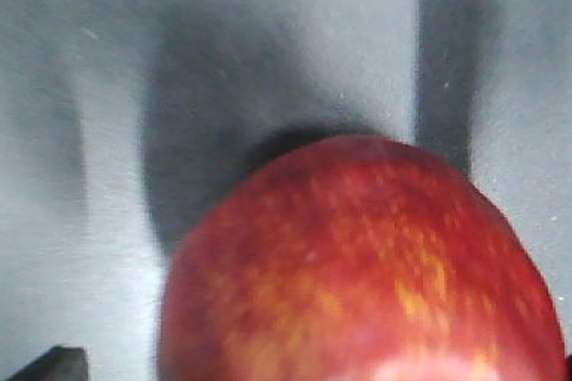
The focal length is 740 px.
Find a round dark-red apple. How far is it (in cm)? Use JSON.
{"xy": [362, 354], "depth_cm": 9.7}
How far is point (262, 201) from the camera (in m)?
0.117
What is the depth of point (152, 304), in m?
0.164
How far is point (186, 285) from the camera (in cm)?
11.7
